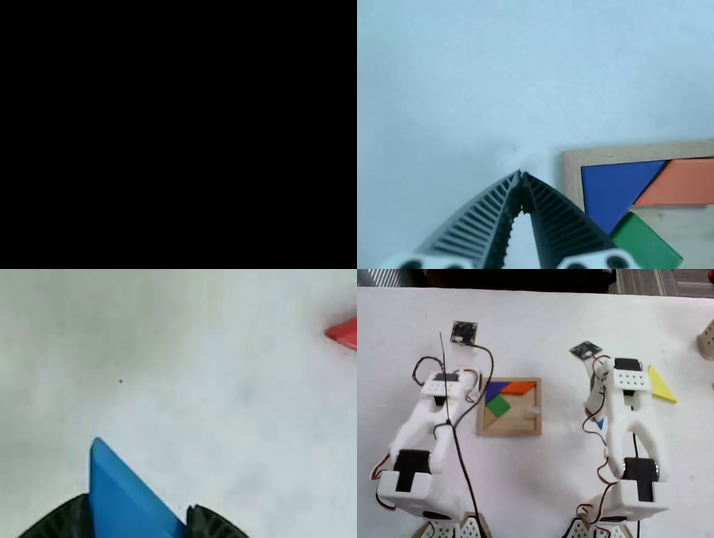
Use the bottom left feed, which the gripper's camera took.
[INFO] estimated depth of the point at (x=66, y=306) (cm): 14.0
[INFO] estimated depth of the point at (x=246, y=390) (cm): 15.1
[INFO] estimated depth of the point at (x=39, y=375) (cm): 15.0
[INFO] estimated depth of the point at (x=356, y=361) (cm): 15.0
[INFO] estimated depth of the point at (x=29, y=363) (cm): 14.8
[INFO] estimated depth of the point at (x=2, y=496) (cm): 17.2
